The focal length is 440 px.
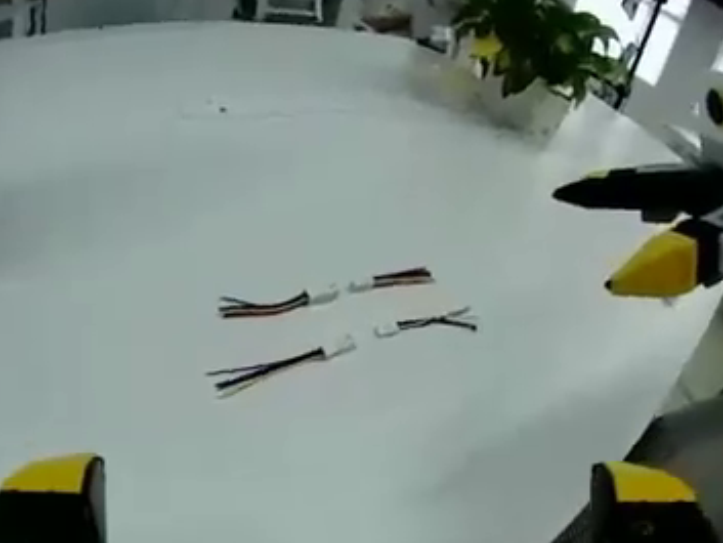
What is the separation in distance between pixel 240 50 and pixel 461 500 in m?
0.863

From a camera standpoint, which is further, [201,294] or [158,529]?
[201,294]

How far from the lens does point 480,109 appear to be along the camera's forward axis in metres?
0.795

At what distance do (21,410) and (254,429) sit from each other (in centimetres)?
15.2

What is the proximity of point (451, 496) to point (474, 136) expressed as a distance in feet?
1.994

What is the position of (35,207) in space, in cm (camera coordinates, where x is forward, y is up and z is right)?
(31.7, 5.8, -30.4)

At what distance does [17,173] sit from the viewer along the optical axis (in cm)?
34.2

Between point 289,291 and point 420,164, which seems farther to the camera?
point 420,164

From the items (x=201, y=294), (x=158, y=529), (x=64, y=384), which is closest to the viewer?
(x=158, y=529)

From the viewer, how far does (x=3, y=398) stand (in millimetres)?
194

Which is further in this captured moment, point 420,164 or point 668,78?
point 668,78

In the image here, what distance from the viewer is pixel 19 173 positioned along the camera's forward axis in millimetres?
344

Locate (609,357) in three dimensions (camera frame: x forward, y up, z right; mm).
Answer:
(365, -84, 240)

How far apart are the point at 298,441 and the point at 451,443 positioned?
0.329 ft

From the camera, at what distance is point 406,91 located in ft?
2.605

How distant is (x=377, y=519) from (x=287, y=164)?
0.376 meters

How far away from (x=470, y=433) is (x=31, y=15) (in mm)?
3840

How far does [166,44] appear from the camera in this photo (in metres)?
0.735

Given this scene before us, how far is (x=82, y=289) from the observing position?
10.81 inches

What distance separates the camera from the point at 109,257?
1.001ft

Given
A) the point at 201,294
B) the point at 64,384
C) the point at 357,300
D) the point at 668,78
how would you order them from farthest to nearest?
the point at 668,78, the point at 357,300, the point at 201,294, the point at 64,384

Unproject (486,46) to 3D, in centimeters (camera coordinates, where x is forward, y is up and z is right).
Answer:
(69.0, 41.0, 22.9)

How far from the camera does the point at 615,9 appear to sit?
3.857m
